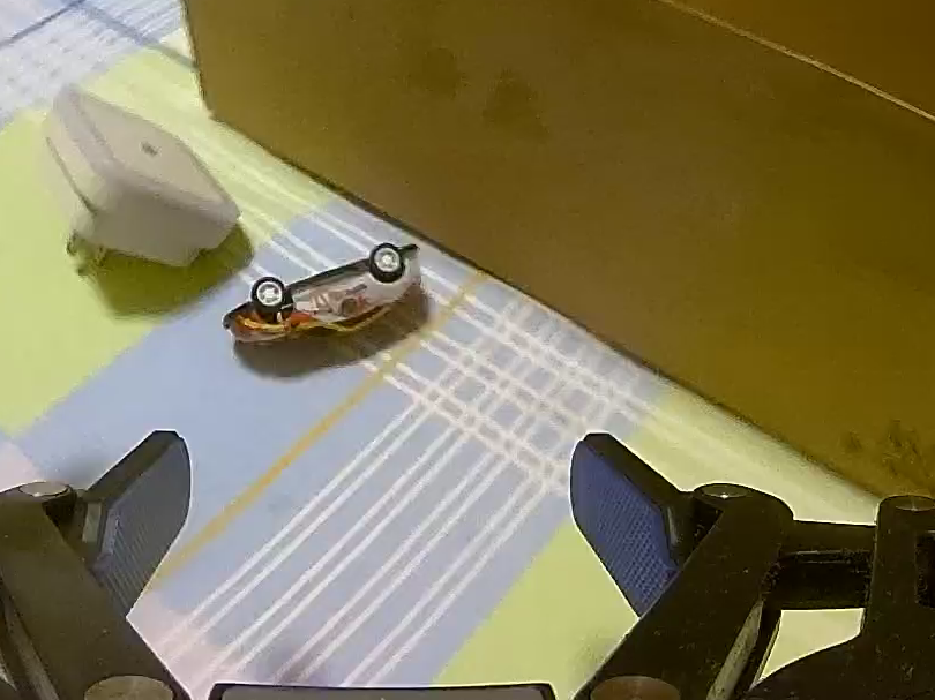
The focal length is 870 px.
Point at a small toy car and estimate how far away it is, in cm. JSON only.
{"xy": [348, 296], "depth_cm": 26.4}
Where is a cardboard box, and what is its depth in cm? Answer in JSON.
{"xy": [854, 177], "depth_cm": 17.6}
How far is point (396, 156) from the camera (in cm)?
29.0
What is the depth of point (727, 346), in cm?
23.7
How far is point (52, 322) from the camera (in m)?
0.286
